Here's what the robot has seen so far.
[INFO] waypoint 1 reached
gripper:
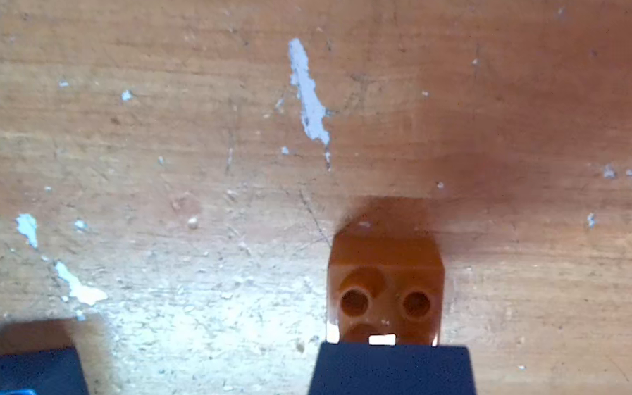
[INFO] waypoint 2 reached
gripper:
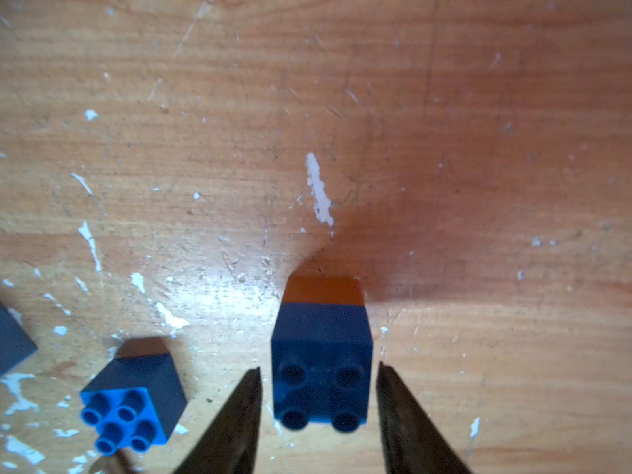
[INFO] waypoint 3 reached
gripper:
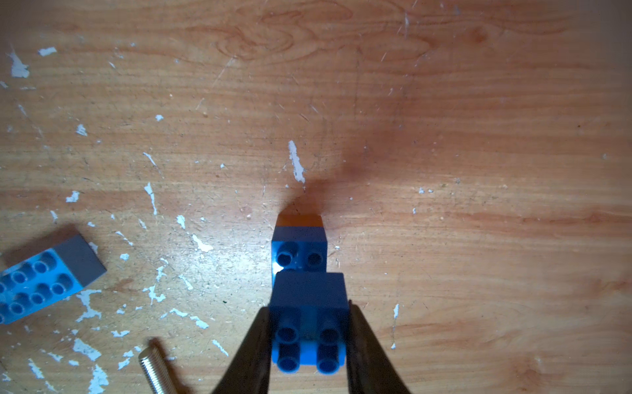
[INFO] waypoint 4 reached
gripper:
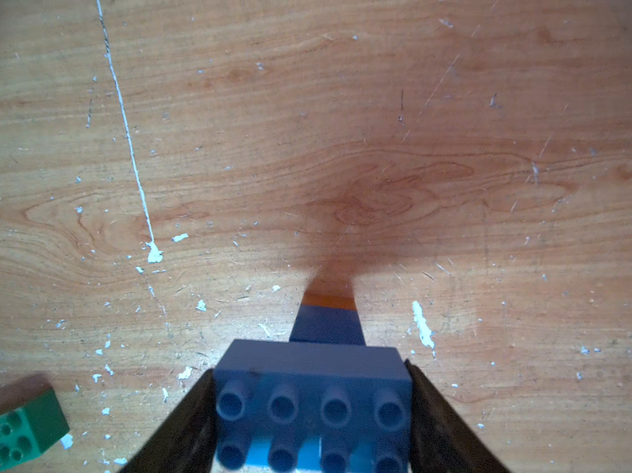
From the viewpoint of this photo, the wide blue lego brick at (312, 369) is 8.0 centimeters away.
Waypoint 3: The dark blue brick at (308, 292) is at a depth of 8.8 centimeters.
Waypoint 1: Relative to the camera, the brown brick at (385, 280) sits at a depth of 12.5 centimeters.
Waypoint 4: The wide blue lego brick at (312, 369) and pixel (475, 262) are 12.3 centimeters apart.
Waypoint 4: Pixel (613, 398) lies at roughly 15.7 centimeters from the camera.
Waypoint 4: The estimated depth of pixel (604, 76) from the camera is 14.3 centimeters.
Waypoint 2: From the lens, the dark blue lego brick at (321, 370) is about 8.4 centimeters away.
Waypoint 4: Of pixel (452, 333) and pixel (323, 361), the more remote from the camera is pixel (452, 333).
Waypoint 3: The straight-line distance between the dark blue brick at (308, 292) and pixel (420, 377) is 19.4 centimeters.
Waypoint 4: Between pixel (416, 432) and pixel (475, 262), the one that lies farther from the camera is pixel (475, 262).
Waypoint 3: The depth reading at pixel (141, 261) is 16.4 centimeters.
